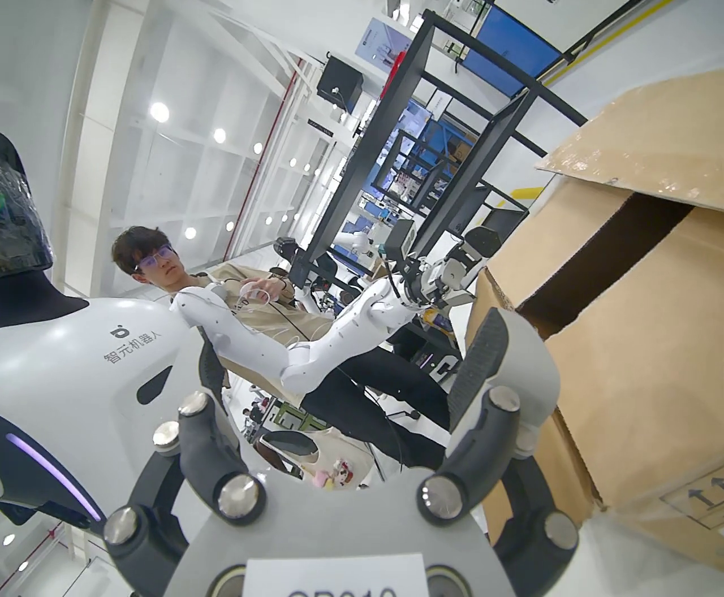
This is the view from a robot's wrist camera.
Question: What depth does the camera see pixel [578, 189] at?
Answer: 258 millimeters

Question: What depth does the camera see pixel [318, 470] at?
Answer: 1376 millimeters

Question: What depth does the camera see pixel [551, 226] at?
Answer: 272 millimeters

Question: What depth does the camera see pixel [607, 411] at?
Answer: 136 millimeters

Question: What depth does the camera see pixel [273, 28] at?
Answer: 2962 millimeters

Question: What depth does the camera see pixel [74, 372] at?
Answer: 282 millimeters

